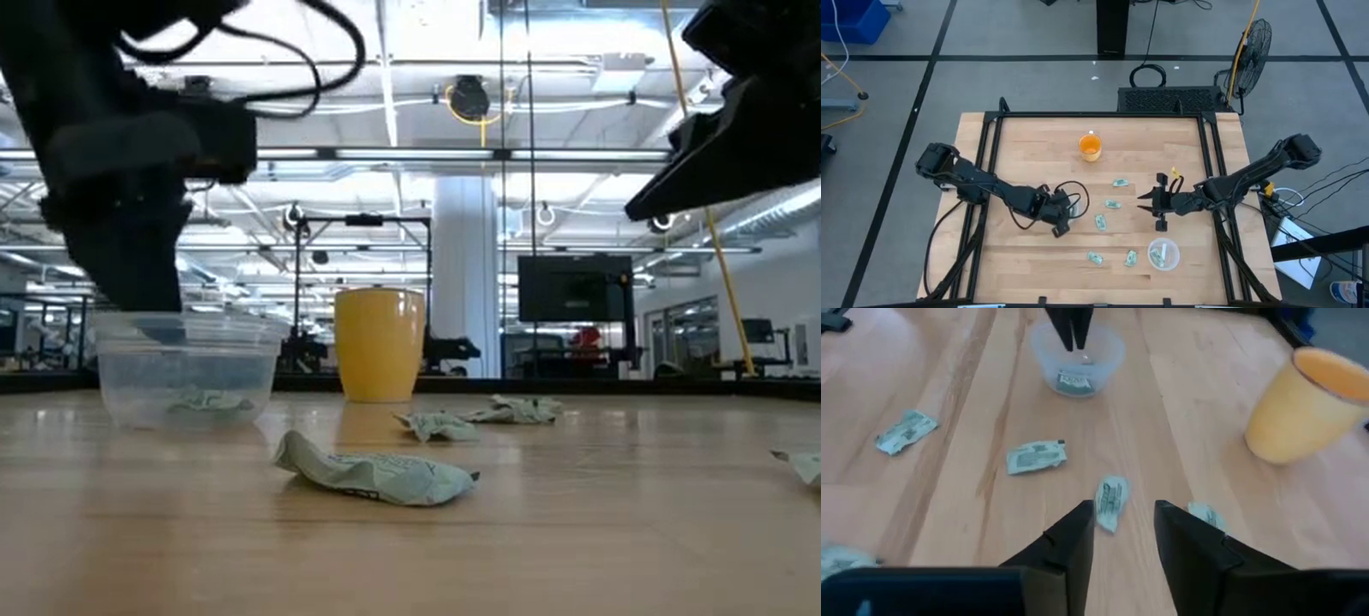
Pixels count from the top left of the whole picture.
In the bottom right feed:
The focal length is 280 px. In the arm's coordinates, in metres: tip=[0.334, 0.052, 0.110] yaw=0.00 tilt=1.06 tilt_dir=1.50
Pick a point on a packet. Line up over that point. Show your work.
Packet: pixel (1112, 498)
Where the gripper would land: (1090, 593)
Gap right in the image ~ 0.018 m
Gap up in the image ~ 0.081 m
Image right, in the arm's axes = (cos(yaw), sin(yaw)) = (cos(0.00), sin(0.00)) = (1.000, 0.000)
Image up, in the arm's axes = (-sin(yaw), cos(yaw)) = (0.000, 1.000)
Move = gap right * image right + gap up * image up = 0.018 * (1.000, 0.000) + 0.081 * (0.000, 1.000) = (0.018, 0.081) m
Goal = tip + move = (0.334, 0.052) + (0.018, 0.081) = (0.352, 0.133) m
Length of the move = sqrt(0.018**2 + 0.081**2) = 0.083 m
Already lined up (within 0.02 m)? 0.083 >= 0.02, so no
